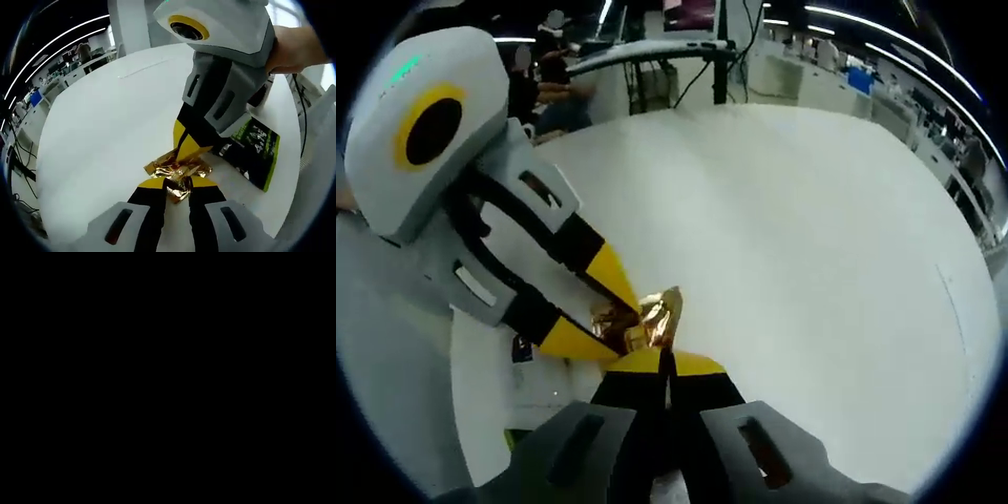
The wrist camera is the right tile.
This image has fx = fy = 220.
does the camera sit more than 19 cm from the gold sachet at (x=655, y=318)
No
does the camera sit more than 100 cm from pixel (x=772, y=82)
Yes
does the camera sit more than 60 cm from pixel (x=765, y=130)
No
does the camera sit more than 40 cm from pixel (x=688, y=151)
No
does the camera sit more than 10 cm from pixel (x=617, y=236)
Yes
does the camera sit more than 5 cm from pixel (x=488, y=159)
Yes
